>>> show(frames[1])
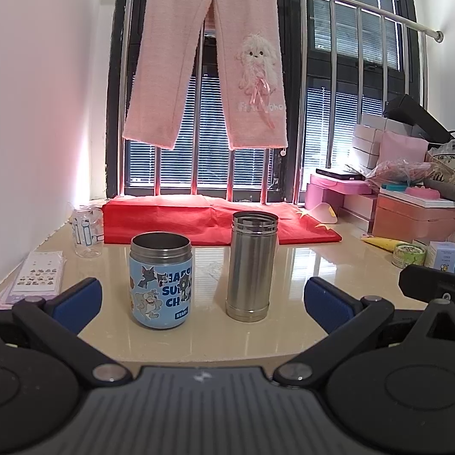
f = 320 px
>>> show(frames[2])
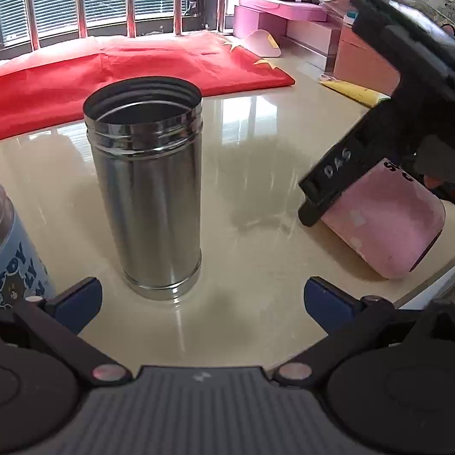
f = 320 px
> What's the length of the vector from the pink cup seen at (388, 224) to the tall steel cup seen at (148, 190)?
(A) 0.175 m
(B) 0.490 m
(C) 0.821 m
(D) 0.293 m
(A) 0.175 m
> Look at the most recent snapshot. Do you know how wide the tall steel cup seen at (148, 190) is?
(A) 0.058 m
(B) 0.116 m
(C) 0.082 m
(A) 0.058 m
